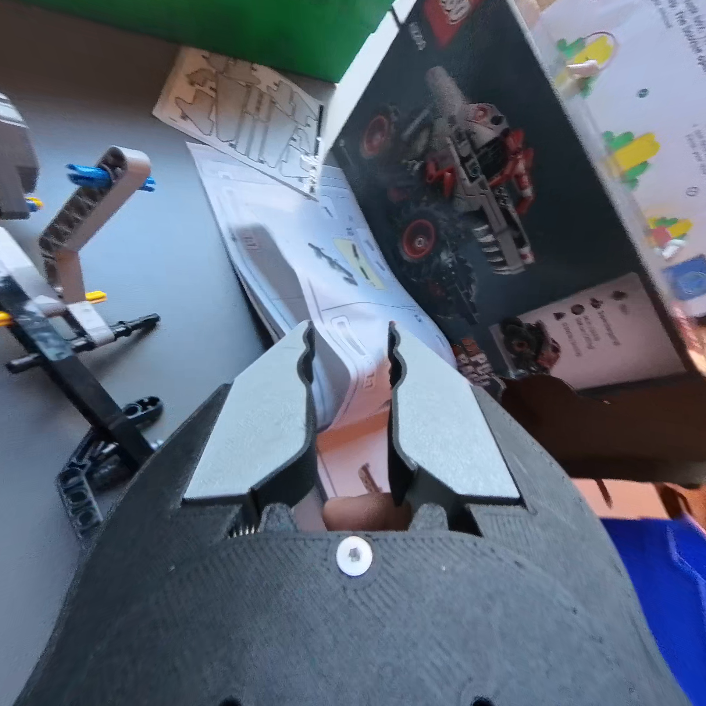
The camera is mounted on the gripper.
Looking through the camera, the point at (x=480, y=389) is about 9.3 cm away.
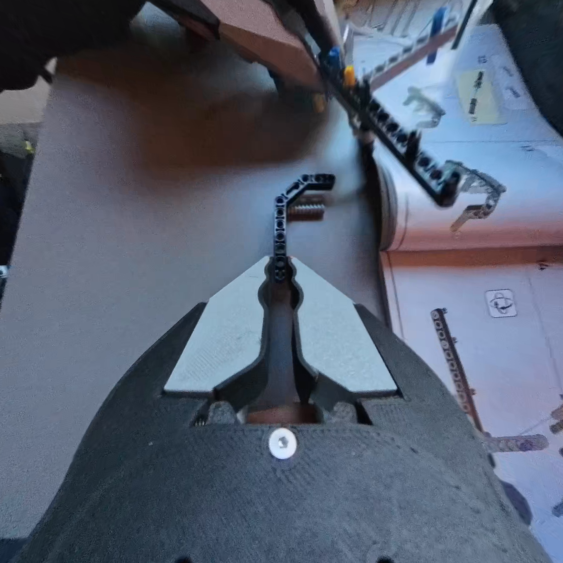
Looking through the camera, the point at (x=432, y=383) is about 6.6 cm away.
